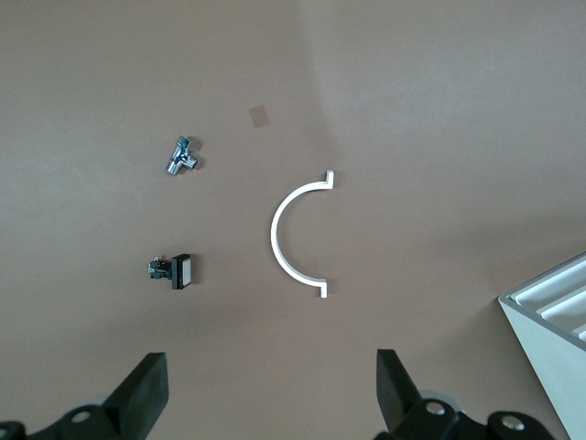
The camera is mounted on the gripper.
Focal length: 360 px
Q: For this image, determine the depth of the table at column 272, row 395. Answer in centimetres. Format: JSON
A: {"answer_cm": 60.5}
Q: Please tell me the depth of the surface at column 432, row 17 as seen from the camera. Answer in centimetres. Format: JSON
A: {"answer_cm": 52.4}
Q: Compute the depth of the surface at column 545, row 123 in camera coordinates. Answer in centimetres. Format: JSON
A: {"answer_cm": 54.5}
